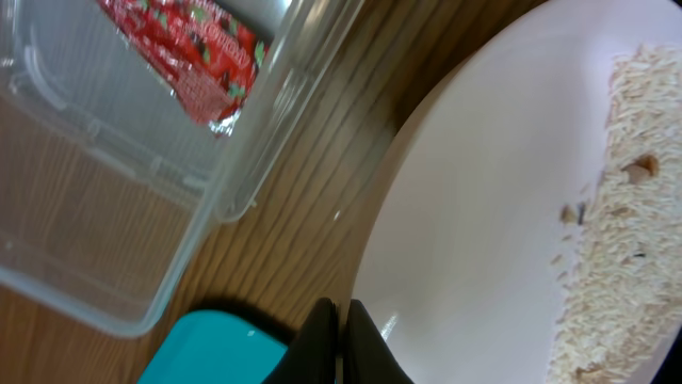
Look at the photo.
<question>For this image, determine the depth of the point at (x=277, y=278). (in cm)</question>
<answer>27.0 centimetres</answer>
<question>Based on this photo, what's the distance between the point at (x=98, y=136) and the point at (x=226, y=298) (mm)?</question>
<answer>155 millimetres</answer>
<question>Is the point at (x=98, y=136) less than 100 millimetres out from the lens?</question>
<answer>no</answer>
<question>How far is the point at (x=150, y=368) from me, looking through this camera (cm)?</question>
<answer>32.4 centimetres</answer>
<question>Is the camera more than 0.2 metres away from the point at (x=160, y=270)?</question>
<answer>yes</answer>
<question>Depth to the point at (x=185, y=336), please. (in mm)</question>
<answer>302 millimetres</answer>
